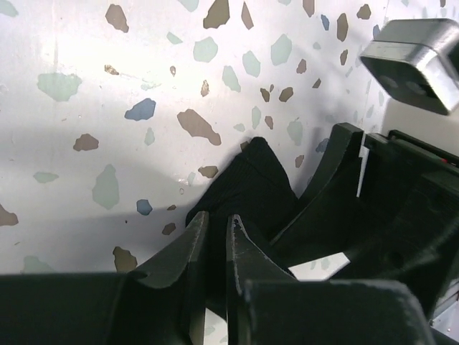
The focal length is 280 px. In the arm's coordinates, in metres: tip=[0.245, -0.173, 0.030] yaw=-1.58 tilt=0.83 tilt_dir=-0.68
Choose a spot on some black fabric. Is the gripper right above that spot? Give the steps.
Black fabric: at (252, 190)
Going straight down, the gripper lands at: (200, 209)
Error right in the picture ≈ 0.036 m
Error up in the picture ≈ 0.007 m
Picture right, in the arm's axes = (cos(yaw), sin(yaw)) = (cos(-1.58), sin(-1.58)) = (-0.009, -1.000)
Picture up, in the arm's axes = (-sin(yaw), cos(yaw)) = (1.000, -0.009)
Move = error right · picture right + error up · picture up = 0.036 · (-0.009, -1.000) + 0.007 · (1.000, -0.009) = (0.007, -0.036) m
New position = tip + move = (0.245, -0.173) + (0.007, -0.036) = (0.252, -0.209) m
Length of the move = √(0.007² + (-0.036)²) = 0.037 m
Lined up (within 0.02 m)? 0.037 ≥ 0.02, so no
